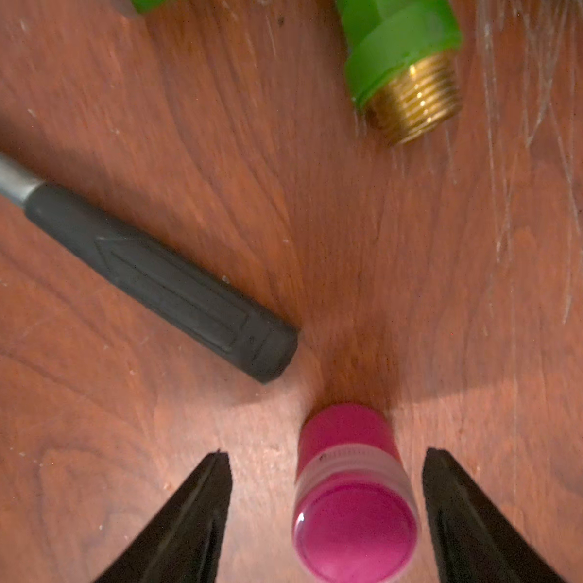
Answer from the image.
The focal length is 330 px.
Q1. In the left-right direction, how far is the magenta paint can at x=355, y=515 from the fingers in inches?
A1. Right by 0.2 inches

